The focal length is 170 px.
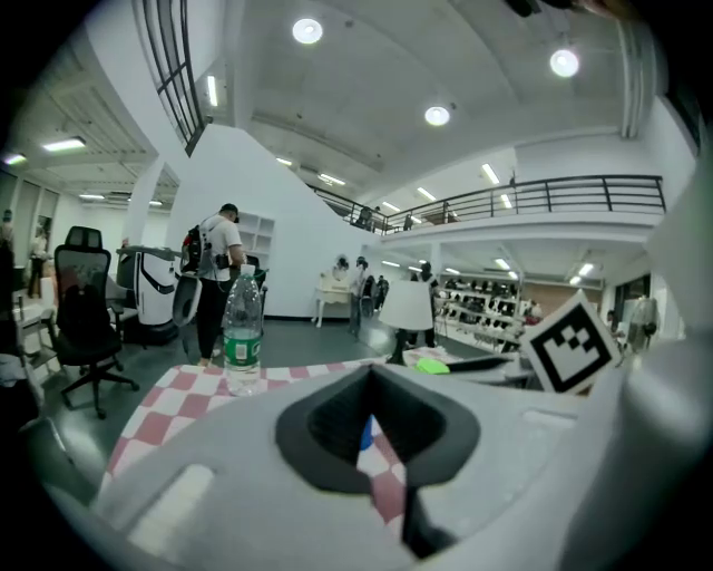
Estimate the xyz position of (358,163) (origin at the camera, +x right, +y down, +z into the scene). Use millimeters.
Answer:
(-265, -4552, 5514)

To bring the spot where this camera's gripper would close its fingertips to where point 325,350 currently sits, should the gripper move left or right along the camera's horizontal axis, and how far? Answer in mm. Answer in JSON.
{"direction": "left", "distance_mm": 525}

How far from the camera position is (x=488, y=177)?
419.3cm

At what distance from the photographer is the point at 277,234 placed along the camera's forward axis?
261.1 cm

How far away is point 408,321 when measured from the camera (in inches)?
21.28

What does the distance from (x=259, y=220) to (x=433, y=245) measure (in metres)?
3.727

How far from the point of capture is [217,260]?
1.122 m

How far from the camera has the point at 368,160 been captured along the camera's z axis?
17.663 feet

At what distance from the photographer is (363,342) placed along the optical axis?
259.5 centimetres

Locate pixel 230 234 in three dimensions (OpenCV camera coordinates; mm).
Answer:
(-1159, -425, 1181)

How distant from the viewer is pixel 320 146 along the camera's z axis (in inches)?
187.54

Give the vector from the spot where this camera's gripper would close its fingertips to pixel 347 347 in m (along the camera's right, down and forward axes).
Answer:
(-0.269, 0.860, 2.211)

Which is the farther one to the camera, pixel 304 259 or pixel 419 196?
pixel 419 196

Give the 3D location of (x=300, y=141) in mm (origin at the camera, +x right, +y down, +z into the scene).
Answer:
(-2213, -4882, 4475)

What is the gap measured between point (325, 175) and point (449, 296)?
20.918ft

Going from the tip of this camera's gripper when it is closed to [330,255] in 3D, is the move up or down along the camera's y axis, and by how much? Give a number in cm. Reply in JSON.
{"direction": "up", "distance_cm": 61.6}

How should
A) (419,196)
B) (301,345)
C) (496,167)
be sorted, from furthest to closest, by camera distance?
1. (419,196)
2. (496,167)
3. (301,345)

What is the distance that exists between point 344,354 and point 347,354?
0.030 m

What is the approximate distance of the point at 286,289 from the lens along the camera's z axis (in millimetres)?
2815

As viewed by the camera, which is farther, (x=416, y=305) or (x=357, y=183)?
(x=357, y=183)

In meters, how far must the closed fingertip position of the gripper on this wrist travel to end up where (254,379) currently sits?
0.397

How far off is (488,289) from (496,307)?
42.0 cm

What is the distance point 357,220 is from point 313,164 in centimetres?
334.2

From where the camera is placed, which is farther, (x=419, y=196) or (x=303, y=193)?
(x=419, y=196)

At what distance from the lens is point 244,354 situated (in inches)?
12.11

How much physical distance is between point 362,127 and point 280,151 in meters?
3.313

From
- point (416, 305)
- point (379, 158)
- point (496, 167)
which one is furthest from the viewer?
point (379, 158)
